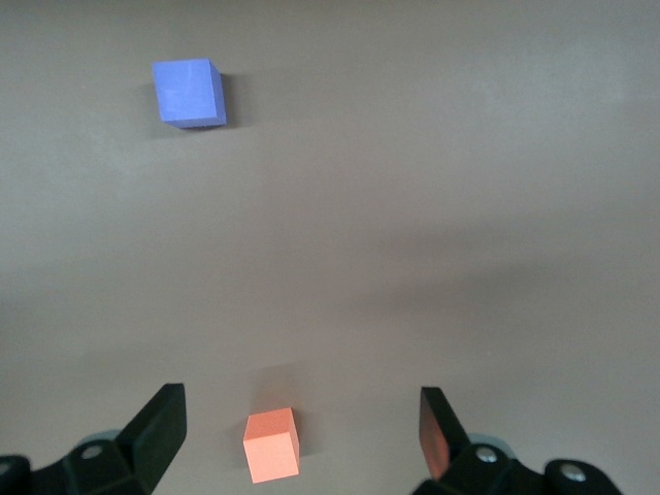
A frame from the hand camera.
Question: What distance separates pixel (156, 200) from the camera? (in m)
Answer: 0.493 metres.

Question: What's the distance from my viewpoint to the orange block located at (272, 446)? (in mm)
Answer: 508 millimetres.

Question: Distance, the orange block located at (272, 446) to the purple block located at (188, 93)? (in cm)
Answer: 43.4 centimetres.

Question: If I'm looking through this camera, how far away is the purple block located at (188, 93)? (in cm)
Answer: 42.2 centimetres.

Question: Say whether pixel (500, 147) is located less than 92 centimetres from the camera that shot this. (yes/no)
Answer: Yes.

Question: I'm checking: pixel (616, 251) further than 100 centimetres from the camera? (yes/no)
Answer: No.

